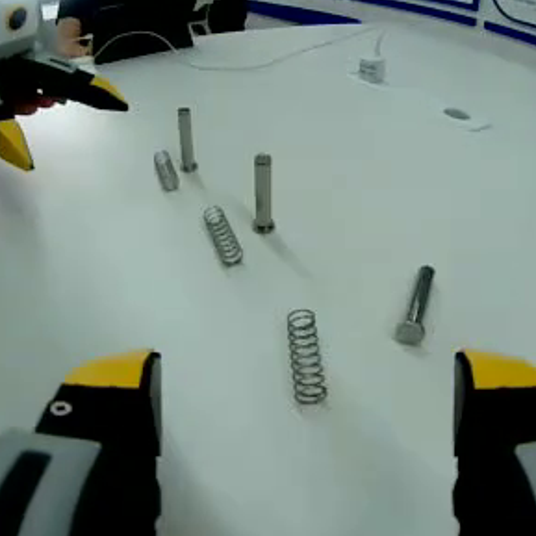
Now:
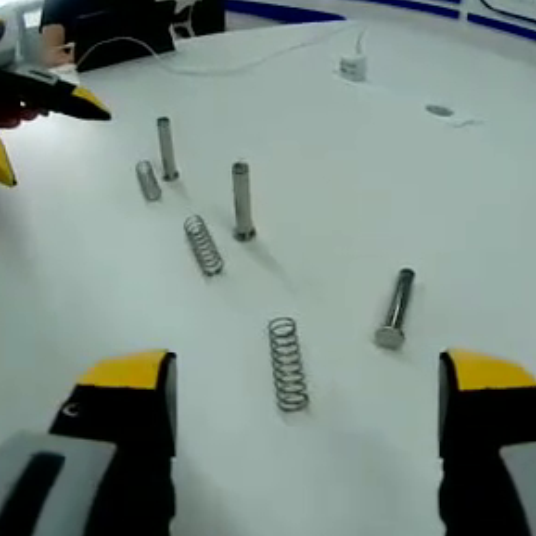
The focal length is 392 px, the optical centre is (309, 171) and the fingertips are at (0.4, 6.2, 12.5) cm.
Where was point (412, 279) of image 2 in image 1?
[432, 276]
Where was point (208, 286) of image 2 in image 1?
[227, 276]
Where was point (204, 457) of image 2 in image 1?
[201, 454]
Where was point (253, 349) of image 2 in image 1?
[268, 341]
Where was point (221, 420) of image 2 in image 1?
[231, 414]
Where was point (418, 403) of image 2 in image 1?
[433, 400]
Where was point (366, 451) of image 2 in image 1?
[381, 447]
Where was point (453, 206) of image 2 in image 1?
[469, 208]
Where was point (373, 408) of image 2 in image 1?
[390, 404]
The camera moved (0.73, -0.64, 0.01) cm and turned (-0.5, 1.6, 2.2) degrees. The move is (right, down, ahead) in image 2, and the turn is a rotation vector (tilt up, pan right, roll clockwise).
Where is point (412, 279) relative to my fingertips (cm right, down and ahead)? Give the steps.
Match in image 1: (432, 276)
Lens distortion: small
Corrected for the turn = (432, 276) rotated by (0.5, -1.6, -2.2) degrees = (424, 267)
Shift in x = 424 - 412 = 12 px
Pixels from centre = 424 - 309 = 115 px
Depth = (focal length · move right - pixels from centre · move ahead) / shift = (392 · 0.73 - 115 · 0.01) / 12 = (286.16 - 1.15) / 12 = 285.01 / 12 = 23.8 cm
Right of the camera ≈ 6.6 cm
Down from the camera ≈ 6.9 cm
Offset = (right, down, depth) - fingertips = (6.6, 6.9, 23.8) - (0.4, 6.2, 12.5) = (6.2, 0.7, 11.3) cm
Between the fingers? no
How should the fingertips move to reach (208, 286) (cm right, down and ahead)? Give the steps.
Match in image 1: (227, 276)
Lens distortion: too large to triangulate
Depth ≈ 24.1 cm
Right of the camera ≈ -6.5 cm
Down from the camera ≈ 7.5 cm
Offset = (right, down, depth) - fingertips = (-6.5, 7.5, 24.1) - (0.4, 6.2, 12.5) = (-6.9, 1.3, 11.6) cm
Between the fingers? no
